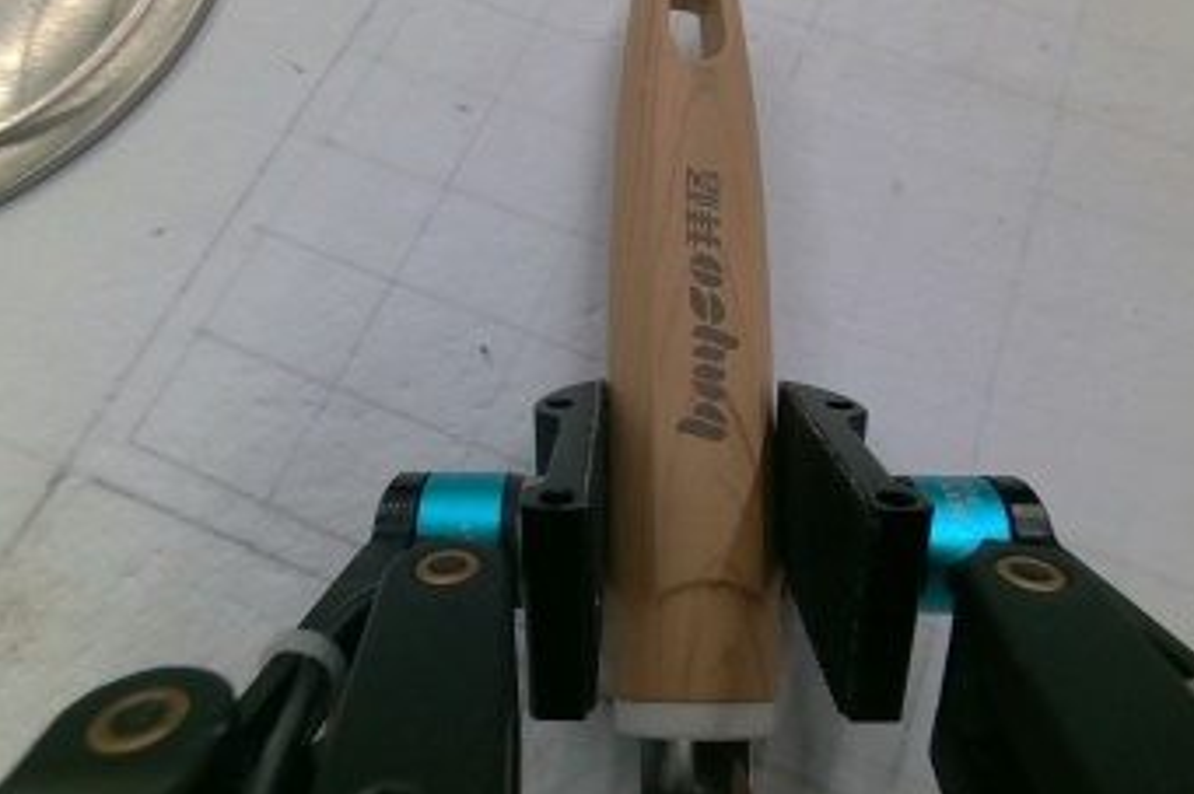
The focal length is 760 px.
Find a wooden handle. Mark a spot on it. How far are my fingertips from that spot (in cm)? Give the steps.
Where the fingertips would meet: at (684, 459), depth ≈ 11.4 cm
Wooden handle: at (695, 578), depth ≈ 8.1 cm
Ahead = object depth - fingertip depth = 8.1 - 11.4 = -3.3 cm
Right of the fingertips ≈ -0.2 cm
Down from the fingertips ≈ 1.1 cm
Straight-line distance = √(ahead² + right² + down²) = √((-3.3)² + (-0.2)² + 1.1²) = 3.5 cm
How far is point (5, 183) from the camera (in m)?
0.127
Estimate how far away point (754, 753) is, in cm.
10.3
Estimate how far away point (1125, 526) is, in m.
0.115
